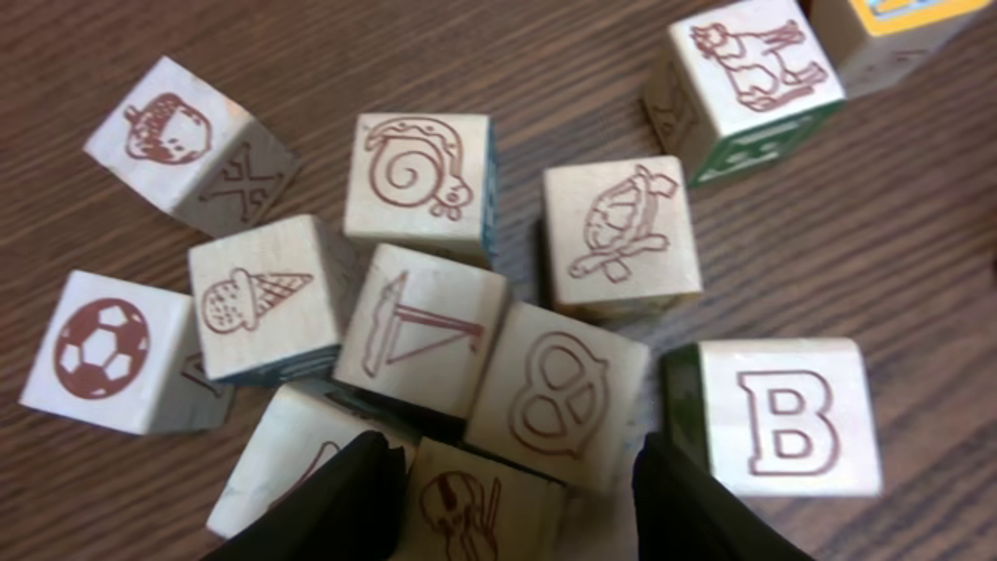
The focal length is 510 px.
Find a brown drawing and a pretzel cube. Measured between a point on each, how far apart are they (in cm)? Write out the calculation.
Brown drawing: at (468, 507), depth ≈ 9.1 cm
Pretzel cube: at (556, 396), depth ≈ 9.9 cm
Difference across the image ≈ 2.5 cm
Depth difference = 9.9 - 9.1 = 0.8 cm
Total distance = sqrt(difference across the image^2 + depth difference^2) = sqrt(2.5^2 + 0.8^2) = 2.6 cm
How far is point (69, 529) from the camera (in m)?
0.13
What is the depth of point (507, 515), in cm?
9.0
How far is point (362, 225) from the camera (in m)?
0.11
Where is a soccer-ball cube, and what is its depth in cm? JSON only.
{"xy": [102, 352], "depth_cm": 10.7}
